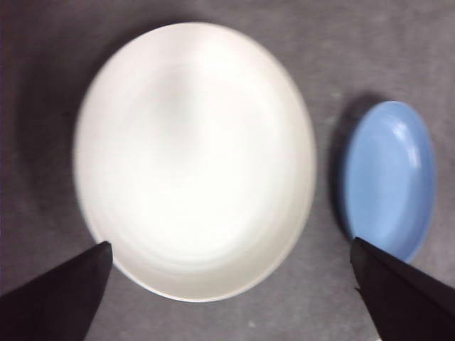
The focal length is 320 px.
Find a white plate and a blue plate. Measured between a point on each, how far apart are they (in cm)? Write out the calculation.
White plate: pixel (196, 160), depth ≈ 25.6 cm
Blue plate: pixel (389, 177), depth ≈ 41.4 cm
Difference in the image plane ≈ 22.9 cm
Depth difference = 41.4 - 25.6 = 15.8 cm
Straight-line distance = √(difference in the image plane² + depth difference²) = √(22.9² + 15.8²) = 27.8 cm
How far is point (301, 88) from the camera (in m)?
0.33
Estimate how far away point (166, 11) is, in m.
0.24
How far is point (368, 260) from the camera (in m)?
0.10
